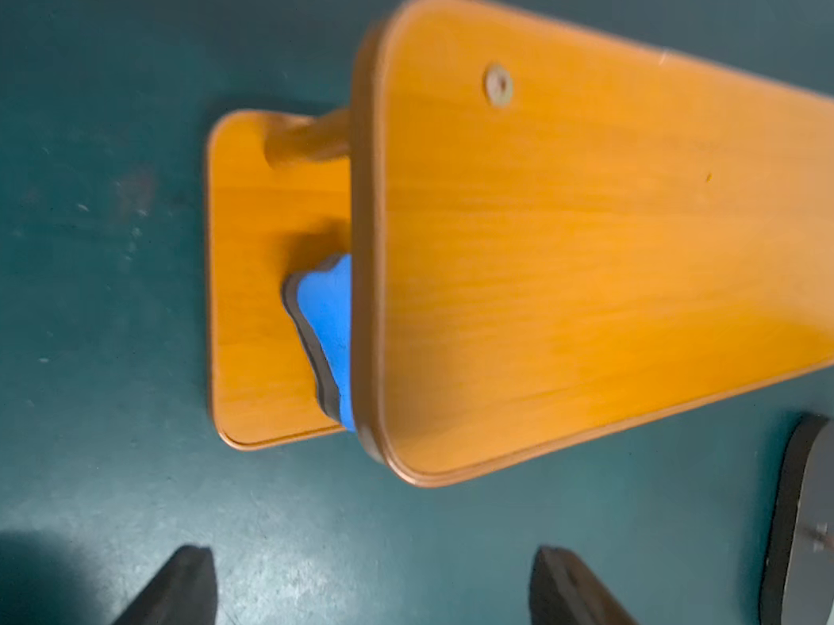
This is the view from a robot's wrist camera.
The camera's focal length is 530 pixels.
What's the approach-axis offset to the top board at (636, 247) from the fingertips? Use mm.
Approximately 70 mm.
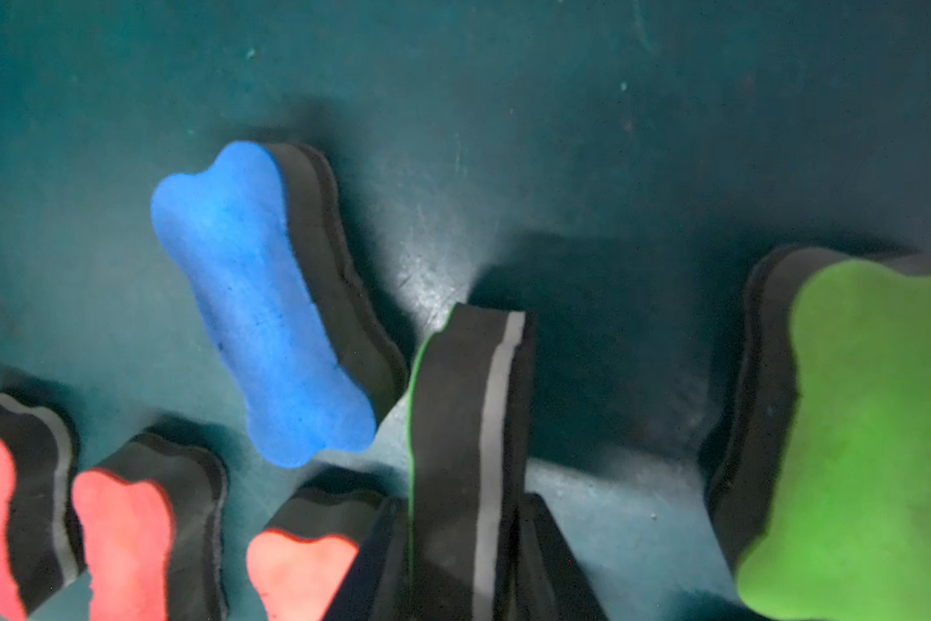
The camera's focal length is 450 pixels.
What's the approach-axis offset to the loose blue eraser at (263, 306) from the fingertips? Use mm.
Approximately 28 mm.
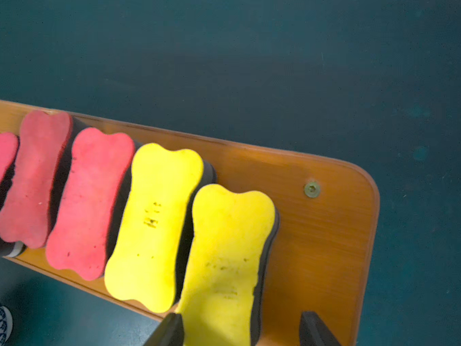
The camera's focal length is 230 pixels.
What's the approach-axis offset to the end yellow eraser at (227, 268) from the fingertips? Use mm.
Approximately 12 mm.
